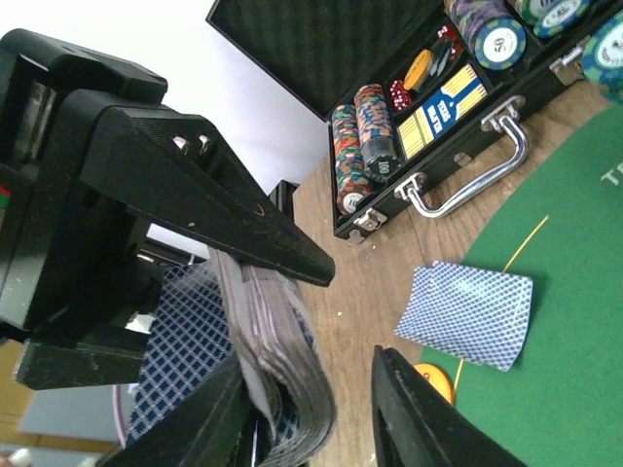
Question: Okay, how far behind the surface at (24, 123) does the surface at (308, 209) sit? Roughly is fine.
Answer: Roughly 47 cm

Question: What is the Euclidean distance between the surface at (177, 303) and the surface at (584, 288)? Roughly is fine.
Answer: Roughly 22 cm

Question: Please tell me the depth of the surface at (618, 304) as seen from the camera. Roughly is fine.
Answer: Roughly 20 cm

